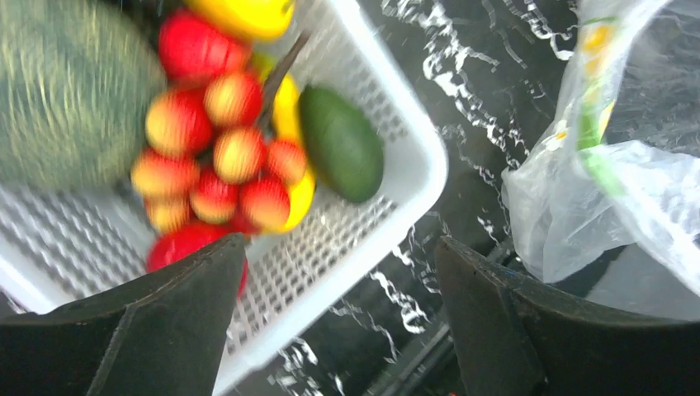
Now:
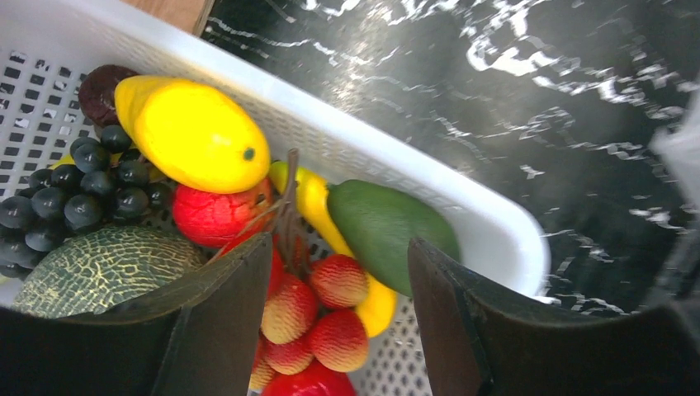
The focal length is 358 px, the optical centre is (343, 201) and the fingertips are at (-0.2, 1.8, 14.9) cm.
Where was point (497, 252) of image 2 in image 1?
[410, 174]
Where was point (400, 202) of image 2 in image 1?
[360, 121]
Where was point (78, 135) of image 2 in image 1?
out of view
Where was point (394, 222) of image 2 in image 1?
[352, 131]
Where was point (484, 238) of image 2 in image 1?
[408, 161]
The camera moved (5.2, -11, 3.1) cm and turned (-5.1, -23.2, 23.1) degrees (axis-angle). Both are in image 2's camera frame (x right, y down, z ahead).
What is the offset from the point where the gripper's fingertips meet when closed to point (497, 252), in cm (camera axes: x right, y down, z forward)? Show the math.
Same point in image 1: (410, 174)
Lens distortion: small
Without the rotation = (410, 174) rotated by (5.1, 23.2, -23.1) degrees = (553, 73)
Parallax in y = 73 - 252 = -179 px
Pixels from centre = 73 - 201 = -128 px
Depth = (focal length * move down - pixels from centre * move ahead) / parallax = (358 * (-11) - (-128) * 3.1) / (-179) = (-3938 - (-396.8)) / (-179) = -3541.2 / (-179) = 19.8 cm
Right of the camera = (x - centre x) * depth / focal length = (497 - 343) * 19.8 / 358 = 8.5 cm
Down from the camera = (y - centre y) * depth / focal length = (252 - 201) * 19.8 / 358 = 2.8 cm
Offset = (right, down, depth) - fingertips = (8.5, 2.8, 19.8) - (-0.2, 1.8, 14.9) = (8.7, 1.0, 4.9) cm
Is that point where the fingertips would close? no
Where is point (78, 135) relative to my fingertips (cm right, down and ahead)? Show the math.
Same point in image 1: out of view, so can't triangulate
Estimated depth: about 26.0 cm
Right of the camera: about -19.5 cm
Down from the camera: about -4.8 cm
Offset = (right, down, depth) - fingertips = (-19.5, -4.8, 26.0) - (-0.2, 1.8, 14.9) = (-19.3, -6.6, 11.1) cm
Is that point where the fingertips would close? no
